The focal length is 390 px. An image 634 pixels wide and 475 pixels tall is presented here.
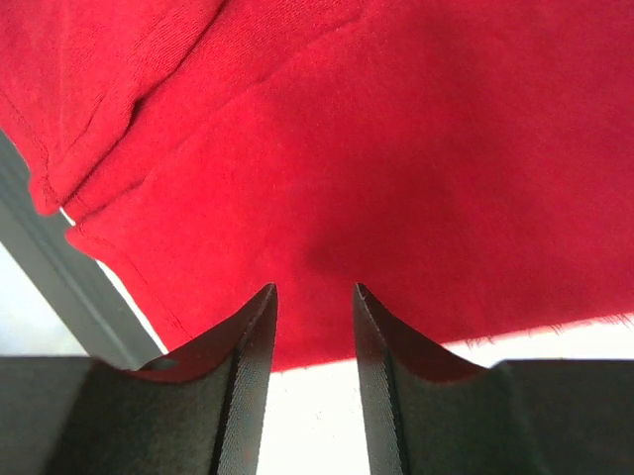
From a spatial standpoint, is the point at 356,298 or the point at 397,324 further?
the point at 356,298

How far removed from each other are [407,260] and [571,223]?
54 millimetres

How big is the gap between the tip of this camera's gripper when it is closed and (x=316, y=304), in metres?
0.03

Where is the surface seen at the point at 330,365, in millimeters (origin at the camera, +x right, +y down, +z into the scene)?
(7, 64, 201)

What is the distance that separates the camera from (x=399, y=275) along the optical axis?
0.501 ft

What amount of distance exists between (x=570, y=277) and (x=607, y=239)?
0.054 ft

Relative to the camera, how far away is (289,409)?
0.24 meters

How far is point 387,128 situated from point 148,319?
20.9 centimetres

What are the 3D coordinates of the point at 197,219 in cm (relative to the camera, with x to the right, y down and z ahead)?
(-5.9, -1.1, 19.3)

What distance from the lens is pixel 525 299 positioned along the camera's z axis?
0.442 feet

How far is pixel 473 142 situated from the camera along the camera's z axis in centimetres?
11.7

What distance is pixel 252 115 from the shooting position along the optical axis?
15.1cm

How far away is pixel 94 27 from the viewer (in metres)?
0.16

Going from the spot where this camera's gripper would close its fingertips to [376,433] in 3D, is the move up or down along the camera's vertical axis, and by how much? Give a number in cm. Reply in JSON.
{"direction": "down", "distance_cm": 2.5}

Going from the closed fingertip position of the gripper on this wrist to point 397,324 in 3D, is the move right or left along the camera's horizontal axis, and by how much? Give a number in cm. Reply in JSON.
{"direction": "right", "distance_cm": 2.3}

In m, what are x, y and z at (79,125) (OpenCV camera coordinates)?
(-0.117, -0.058, 0.190)

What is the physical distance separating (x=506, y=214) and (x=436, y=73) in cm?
4.8

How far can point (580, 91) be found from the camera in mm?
100

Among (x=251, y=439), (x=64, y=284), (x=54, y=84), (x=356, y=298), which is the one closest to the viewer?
(x=251, y=439)

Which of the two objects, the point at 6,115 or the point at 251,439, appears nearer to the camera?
the point at 251,439

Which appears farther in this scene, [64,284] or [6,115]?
[64,284]

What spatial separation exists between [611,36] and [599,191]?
40 millimetres

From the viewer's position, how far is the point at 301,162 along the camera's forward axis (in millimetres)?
150

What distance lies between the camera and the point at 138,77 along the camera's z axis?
157 mm

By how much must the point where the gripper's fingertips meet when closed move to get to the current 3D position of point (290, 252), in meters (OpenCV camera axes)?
(-0.011, -0.014, 0.026)

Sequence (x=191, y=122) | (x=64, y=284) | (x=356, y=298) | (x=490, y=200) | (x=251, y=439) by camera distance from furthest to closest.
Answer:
(x=64, y=284), (x=191, y=122), (x=356, y=298), (x=490, y=200), (x=251, y=439)

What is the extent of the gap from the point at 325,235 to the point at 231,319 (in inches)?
2.56
